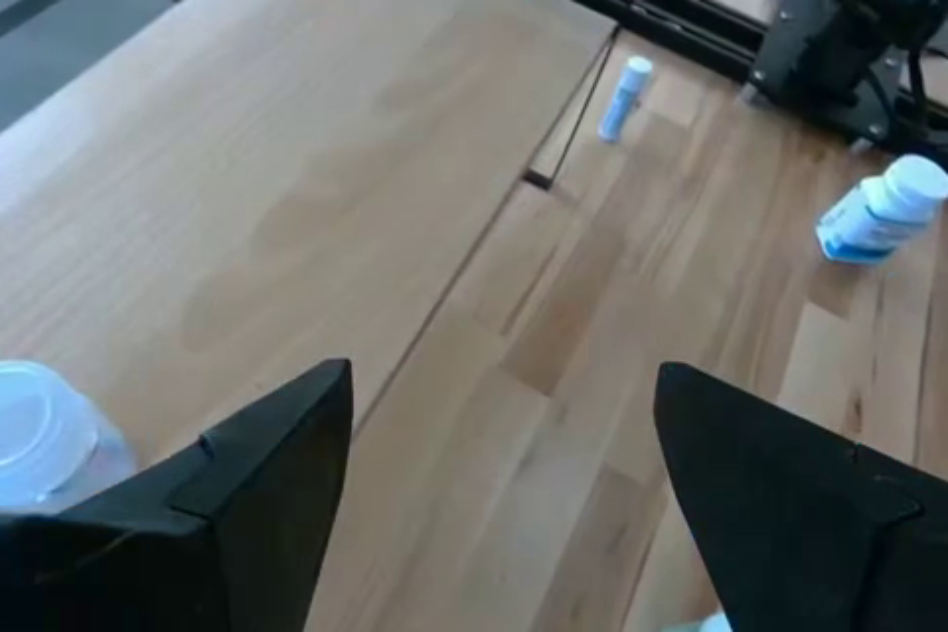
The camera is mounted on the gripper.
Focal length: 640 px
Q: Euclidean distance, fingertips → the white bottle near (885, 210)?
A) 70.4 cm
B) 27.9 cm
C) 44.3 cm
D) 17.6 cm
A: C
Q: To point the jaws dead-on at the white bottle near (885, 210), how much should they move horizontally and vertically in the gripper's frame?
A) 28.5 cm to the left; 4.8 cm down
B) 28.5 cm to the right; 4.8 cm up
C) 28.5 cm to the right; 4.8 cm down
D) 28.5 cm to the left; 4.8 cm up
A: C
